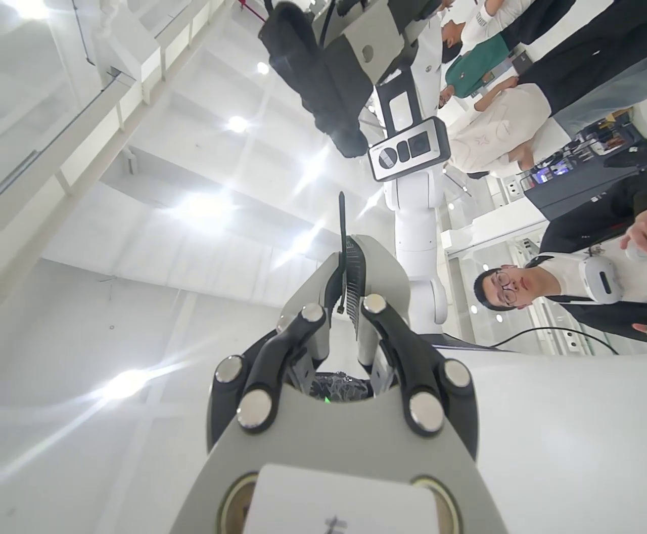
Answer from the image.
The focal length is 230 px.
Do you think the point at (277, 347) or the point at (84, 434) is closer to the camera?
The point at (277, 347).
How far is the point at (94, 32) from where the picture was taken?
9.9 ft.
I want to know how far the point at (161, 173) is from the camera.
15.2 ft.
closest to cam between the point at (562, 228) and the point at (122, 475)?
The point at (562, 228).
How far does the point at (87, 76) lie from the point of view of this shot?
10.9 ft.
